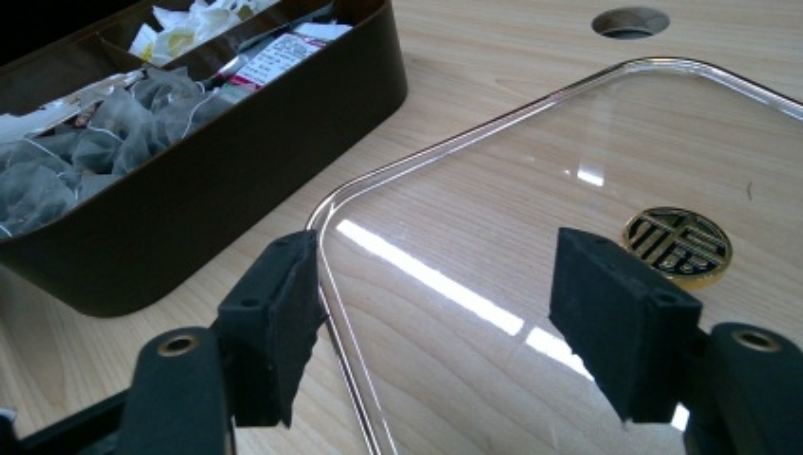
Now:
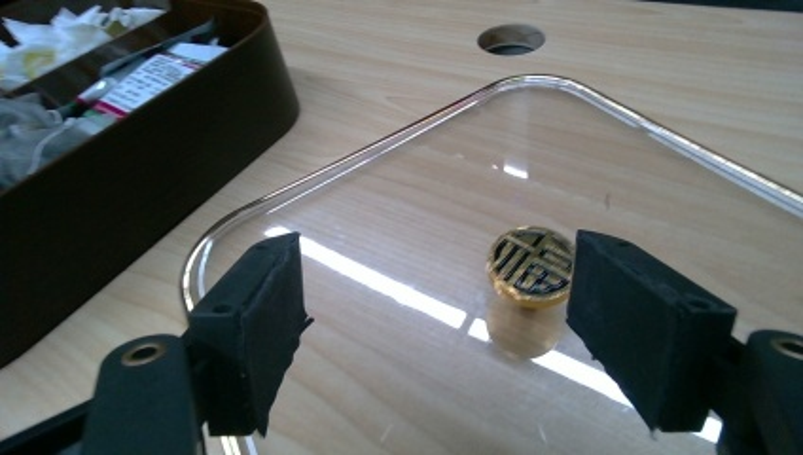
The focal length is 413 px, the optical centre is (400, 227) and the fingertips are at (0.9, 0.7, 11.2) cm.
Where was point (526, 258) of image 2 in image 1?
[665, 238]
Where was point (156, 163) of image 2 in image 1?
[284, 132]
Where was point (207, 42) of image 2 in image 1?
[328, 22]
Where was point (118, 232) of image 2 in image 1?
[248, 193]
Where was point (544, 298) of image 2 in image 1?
[689, 280]
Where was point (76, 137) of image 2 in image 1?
[220, 105]
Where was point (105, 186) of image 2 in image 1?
[242, 150]
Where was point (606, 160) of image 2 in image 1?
[748, 147]
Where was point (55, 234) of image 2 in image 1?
[201, 190]
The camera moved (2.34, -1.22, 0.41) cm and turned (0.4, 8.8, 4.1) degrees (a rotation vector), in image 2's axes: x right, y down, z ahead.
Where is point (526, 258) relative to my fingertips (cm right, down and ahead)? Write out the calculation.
Match in image 1: (665, 238)
Lens distortion: small
Corrected for the turn = (665, 238) rotated by (-0.4, -8.8, -4.1) degrees = (583, 225)
Shift in x = 583 - 526 = 57 px
Pixels from centre = 583 - 400 = 183 px
Depth = (focal length * move right - pixels from centre * move ahead) / shift = (413 * 2.34 - 183 * 0.41) / 57 = (966.42 - 75.03) / 57 = 891.39 / 57 = 15.6 cm
Right of the camera = (x - centre x) * depth / focal length = (526 - 400) * 15.6 / 413 = 4.8 cm
Down from the camera = (y - centre y) * depth / focal length = (258 - 227) * 15.6 / 413 = 1.2 cm
Offset = (right, down, depth) - fingertips = (4.8, 1.2, 15.6) - (0.9, 0.7, 11.2) = (3.9, 0.5, 4.4) cm
If I closed now, would that point be between the fingertips? no
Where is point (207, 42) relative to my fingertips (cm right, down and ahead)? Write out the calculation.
Match in image 1: (328, 22)
Lens distortion: small
Corrected for the turn = (328, 22) rotated by (-0.4, -8.8, -4.1) degrees = (245, 25)
Shift in x = 245 - 207 = 38 px
Pixels from centre = 245 - 400 = -155 px
Depth = (focal length * move right - pixels from centre * move ahead) / shift = (413 * 2.34 - (-155) * 0.41) / 38 = (966.42 - (-63.55)) / 38 = 1029.97 / 38 = 27.1 cm
Right of the camera = (x - centre x) * depth / focal length = (207 - 400) * 27.1 / 413 = -12.7 cm
Down from the camera = (y - centre y) * depth / focal length = (42 - 227) * 27.1 / 413 = -12.1 cm
Offset = (right, down, depth) - fingertips = (-12.7, -12.1, 27.1) - (0.9, 0.7, 11.2) = (-13.6, -12.8, 15.9) cm
If I closed now, would that point be between the fingertips? no
